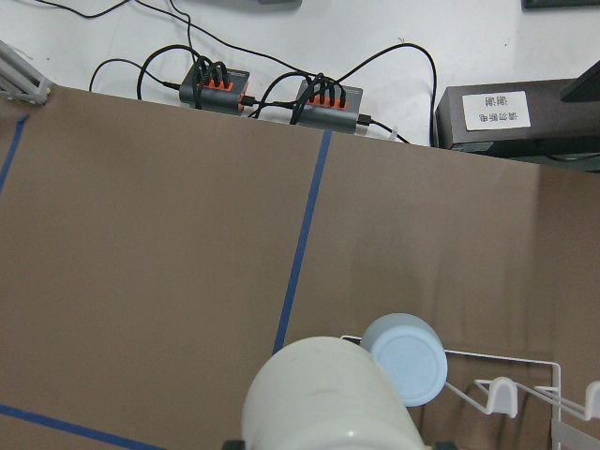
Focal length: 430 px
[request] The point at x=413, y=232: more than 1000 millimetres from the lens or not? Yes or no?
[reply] no
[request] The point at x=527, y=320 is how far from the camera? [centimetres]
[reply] 47.0 centimetres
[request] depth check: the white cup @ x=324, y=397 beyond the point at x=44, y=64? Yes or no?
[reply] no
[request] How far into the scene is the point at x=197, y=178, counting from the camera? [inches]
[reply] 21.1 inches
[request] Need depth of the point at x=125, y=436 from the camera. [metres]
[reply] 0.478 metres
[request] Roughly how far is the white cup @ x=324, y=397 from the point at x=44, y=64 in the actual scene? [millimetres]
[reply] 780 millimetres
